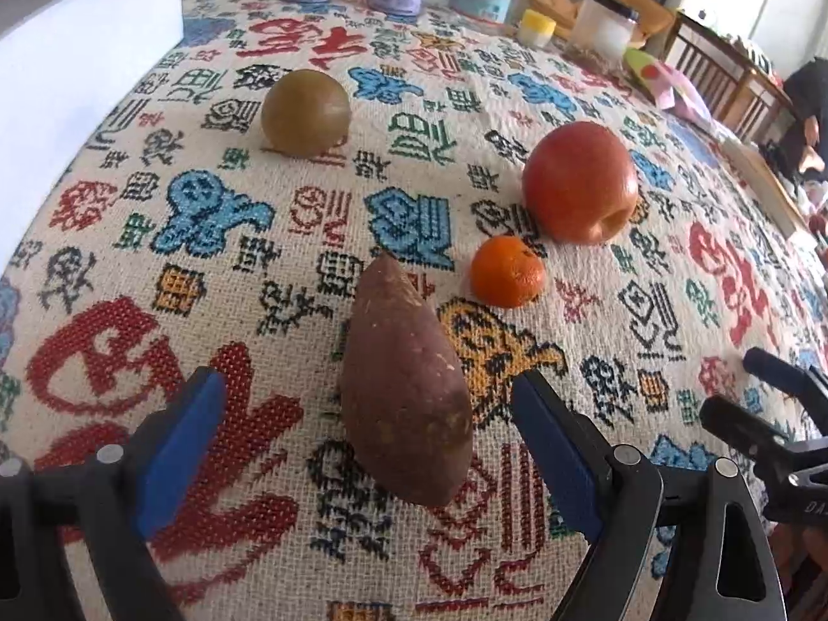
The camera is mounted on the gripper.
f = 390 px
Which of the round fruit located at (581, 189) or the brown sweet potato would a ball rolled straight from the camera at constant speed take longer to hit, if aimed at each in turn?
the round fruit

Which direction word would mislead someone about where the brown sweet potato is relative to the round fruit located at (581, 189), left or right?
right

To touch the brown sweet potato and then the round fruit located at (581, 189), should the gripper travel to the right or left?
right

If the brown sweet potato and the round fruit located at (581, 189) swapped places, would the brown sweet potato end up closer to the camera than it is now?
no

